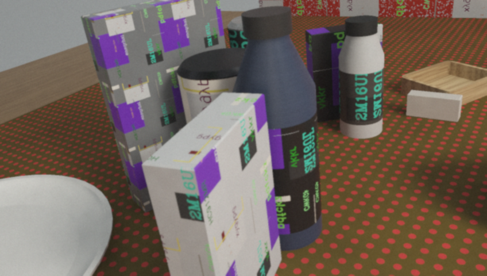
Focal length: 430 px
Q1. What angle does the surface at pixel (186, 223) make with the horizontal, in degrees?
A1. 90

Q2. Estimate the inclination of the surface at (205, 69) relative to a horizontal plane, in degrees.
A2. 1

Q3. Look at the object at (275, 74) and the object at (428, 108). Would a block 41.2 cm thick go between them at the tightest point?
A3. No.

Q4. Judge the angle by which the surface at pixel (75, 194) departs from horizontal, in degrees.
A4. 27

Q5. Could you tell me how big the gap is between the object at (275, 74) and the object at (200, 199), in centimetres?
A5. 0.9

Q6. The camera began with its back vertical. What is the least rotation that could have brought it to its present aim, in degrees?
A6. 27

